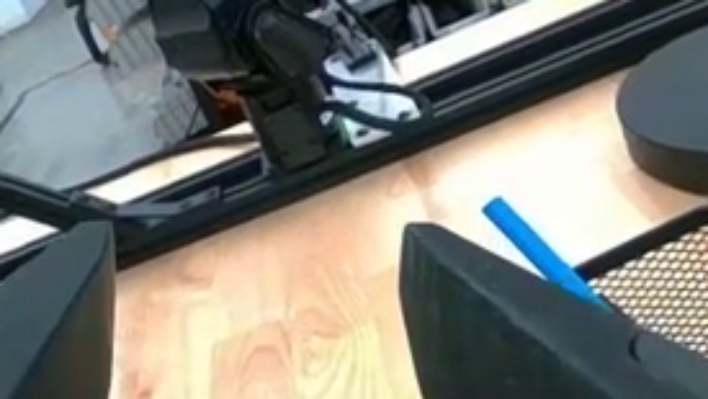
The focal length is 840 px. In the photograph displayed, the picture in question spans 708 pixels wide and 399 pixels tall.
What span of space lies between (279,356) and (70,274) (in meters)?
0.377

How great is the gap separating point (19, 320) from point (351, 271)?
42.6cm

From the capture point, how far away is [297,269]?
0.518 metres

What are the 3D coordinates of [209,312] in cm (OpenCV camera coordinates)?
(-8.9, 7.0, 51.4)

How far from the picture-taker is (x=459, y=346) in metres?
0.094

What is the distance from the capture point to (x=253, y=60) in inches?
21.19

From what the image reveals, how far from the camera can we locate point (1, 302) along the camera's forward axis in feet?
0.247

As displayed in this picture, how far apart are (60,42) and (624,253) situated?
16.553ft

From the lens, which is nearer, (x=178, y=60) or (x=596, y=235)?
(x=596, y=235)

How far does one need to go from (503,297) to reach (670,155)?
0.385 metres

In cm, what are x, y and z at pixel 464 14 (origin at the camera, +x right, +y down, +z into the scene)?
(28.2, -48.9, 225.2)

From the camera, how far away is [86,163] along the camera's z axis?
334.3 cm

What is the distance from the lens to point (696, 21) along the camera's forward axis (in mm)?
574

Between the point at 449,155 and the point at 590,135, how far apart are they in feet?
0.291

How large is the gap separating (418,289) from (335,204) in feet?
1.527

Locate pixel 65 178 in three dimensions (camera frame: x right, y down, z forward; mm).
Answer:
(-1179, -76, 3287)

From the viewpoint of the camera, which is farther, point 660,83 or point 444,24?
point 444,24

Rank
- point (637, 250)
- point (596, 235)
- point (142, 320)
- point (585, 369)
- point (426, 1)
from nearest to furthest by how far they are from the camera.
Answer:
1. point (585, 369)
2. point (637, 250)
3. point (596, 235)
4. point (142, 320)
5. point (426, 1)

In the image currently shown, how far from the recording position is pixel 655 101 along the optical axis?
1.570 feet

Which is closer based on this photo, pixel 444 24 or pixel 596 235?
pixel 596 235

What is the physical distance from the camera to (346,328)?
1.490 ft

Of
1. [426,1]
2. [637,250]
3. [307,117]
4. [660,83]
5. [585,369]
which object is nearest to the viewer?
[585,369]

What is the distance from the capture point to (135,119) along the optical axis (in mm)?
3581
